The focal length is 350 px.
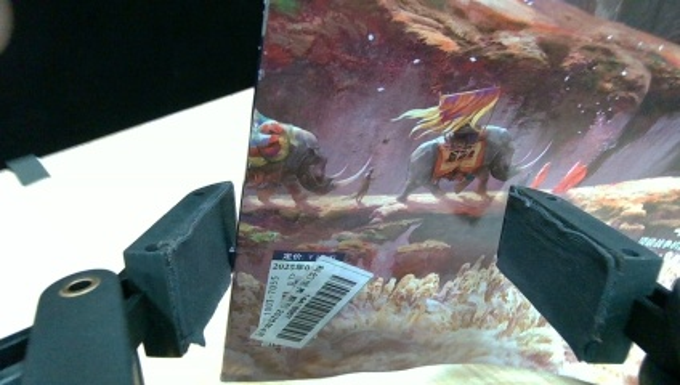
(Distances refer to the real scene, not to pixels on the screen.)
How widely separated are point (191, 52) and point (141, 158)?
576 mm

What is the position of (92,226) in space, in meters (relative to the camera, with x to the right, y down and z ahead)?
(-0.180, 0.025, 0.253)

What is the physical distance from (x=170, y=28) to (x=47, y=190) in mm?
589

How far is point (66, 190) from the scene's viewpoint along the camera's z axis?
0.284 m

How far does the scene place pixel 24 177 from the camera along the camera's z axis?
11.69 inches

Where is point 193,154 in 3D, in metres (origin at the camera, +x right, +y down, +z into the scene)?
(-0.138, -0.036, 0.330)

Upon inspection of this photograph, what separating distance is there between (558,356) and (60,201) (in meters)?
0.350

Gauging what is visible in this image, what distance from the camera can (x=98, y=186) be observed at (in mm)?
289

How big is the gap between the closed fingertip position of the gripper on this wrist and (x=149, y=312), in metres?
0.066

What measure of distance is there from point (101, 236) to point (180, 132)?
15.2 cm

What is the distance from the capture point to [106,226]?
0.253m

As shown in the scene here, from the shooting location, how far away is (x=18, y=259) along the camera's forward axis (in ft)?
0.747

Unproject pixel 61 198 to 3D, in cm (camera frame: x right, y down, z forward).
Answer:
(-22.2, 0.5, 27.7)

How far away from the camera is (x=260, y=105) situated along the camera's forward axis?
3.39 inches

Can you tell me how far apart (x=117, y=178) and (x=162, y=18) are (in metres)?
0.576

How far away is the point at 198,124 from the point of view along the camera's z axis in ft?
1.238

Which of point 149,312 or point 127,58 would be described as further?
point 127,58

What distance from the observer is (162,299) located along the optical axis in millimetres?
68

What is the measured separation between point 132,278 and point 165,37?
82.7 cm

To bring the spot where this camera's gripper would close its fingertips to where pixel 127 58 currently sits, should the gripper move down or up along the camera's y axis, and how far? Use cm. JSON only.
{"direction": "up", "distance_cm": 27.6}

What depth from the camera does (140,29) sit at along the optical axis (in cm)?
69.3
